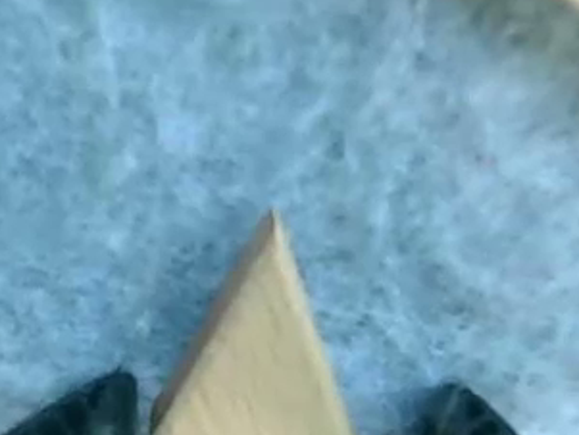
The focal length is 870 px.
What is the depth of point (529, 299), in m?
0.108
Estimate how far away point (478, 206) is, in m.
0.101
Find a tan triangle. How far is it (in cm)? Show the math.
Position in the image: (251, 409)
Edges: (152, 423), (328, 363)
Span in the image = sqrt((328 - 152)**2 + (423 - 363)**2) = 186 px
Physical span ~ 2.3 cm
Distance = focal length * physical span / span in the image = 870 * 2.3 / 186 = 10.8 cm
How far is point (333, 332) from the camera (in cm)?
10.8
